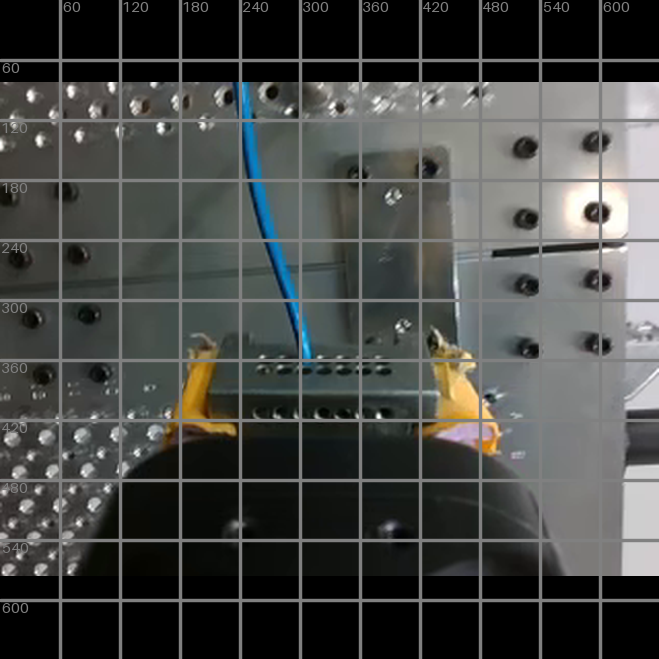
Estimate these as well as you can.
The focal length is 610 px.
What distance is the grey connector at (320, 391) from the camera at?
122 millimeters
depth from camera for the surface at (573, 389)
294 millimeters
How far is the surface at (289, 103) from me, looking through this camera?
278 millimeters
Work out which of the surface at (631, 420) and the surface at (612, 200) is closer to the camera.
The surface at (612, 200)
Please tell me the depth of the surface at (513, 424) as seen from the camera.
301 millimeters
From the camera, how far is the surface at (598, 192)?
273 millimeters
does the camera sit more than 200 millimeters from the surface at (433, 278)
Yes
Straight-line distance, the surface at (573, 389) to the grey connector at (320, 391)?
208 millimeters
